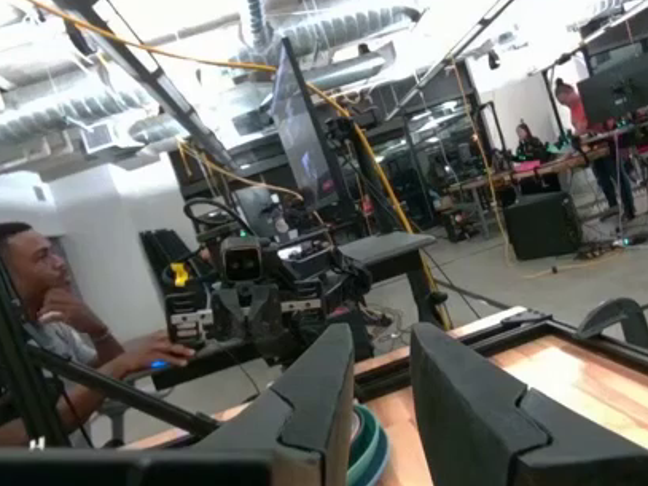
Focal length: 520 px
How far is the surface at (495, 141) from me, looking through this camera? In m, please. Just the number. 5.365
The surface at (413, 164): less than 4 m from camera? No
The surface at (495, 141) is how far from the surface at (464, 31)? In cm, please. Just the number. 121.1
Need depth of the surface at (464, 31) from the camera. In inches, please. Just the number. 213.0
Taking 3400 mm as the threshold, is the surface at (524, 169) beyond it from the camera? Yes
